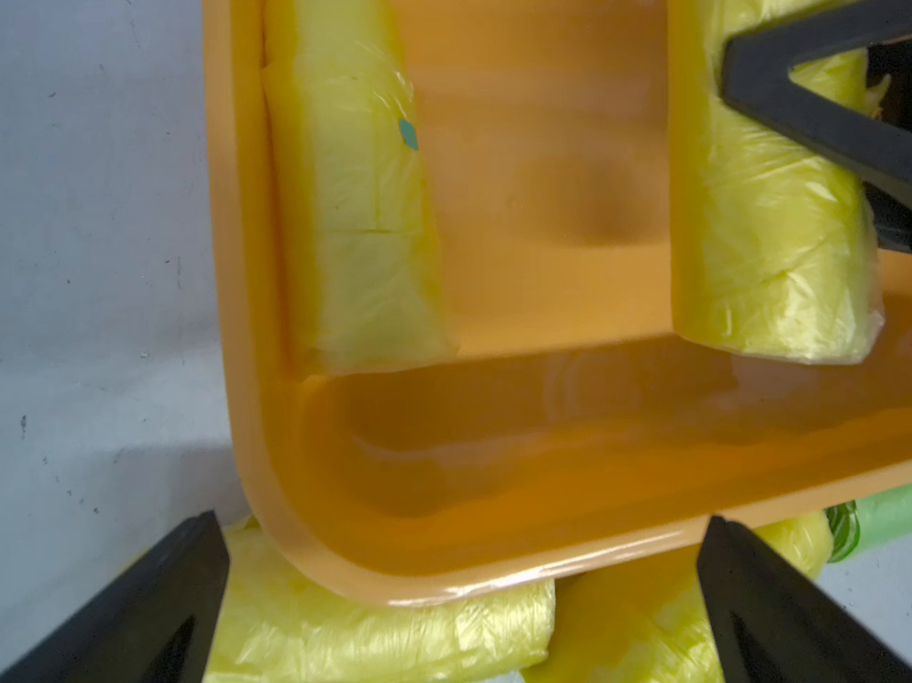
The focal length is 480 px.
<question>Does a push to the right in the image carry the yellow roll @ column 356, row 218 toward or away from the green roll @ column 876, row 519? Answer in JSON.</question>
<answer>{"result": "toward"}</answer>
<question>If this photo were turned upside down, would the yellow roll @ column 356, row 218 show up to the right or left of the green roll @ column 876, row 519? Answer in JSON.</question>
<answer>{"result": "right"}</answer>
<question>Scrolling through this picture from its upper end, which of the yellow roll @ column 356, row 218 or the green roll @ column 876, row 519 do you come across first? Answer in JSON.</question>
<answer>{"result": "the yellow roll"}</answer>
<question>Which of the green roll @ column 876, row 519 or the yellow roll @ column 356, row 218 has the larger y coordinate if y increases upward in the image? Answer in JSON.</question>
<answer>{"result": "the yellow roll"}</answer>
